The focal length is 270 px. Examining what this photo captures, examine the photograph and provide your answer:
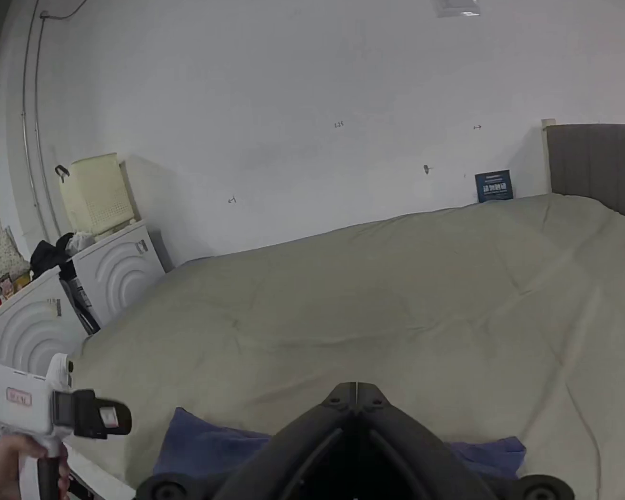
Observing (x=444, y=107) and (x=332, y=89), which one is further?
(x=332, y=89)

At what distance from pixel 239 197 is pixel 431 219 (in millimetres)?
961

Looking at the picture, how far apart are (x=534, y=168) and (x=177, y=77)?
6.320ft

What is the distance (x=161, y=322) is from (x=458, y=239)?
96.4 cm

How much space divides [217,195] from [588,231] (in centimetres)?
158.9

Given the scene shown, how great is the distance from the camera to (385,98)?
104.4cm

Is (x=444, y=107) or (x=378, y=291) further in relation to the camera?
(x=444, y=107)

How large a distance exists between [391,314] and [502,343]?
21.6 centimetres

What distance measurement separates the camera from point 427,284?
54.5 cm

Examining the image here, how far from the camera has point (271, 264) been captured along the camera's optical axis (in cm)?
103.2

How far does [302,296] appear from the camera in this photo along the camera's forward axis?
2.213 ft

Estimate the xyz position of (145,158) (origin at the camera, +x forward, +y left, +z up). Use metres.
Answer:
(1.472, 1.073, 0.577)

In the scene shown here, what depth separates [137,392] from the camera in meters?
0.482

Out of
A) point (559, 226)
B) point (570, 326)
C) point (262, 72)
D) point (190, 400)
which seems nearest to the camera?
point (570, 326)

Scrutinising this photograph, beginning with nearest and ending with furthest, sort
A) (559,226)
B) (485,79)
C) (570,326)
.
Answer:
(570,326)
(559,226)
(485,79)

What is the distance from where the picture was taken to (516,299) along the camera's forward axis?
384mm

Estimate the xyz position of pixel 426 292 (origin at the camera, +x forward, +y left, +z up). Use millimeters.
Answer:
(517, -234, -87)

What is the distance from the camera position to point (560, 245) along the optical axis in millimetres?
455

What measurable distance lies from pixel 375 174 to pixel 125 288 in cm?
140.6

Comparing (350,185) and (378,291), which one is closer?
(378,291)

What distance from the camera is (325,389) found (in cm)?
36.8

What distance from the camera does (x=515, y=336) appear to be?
0.316m

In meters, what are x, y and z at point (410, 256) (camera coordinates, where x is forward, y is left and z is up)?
(0.705, -0.267, -0.017)
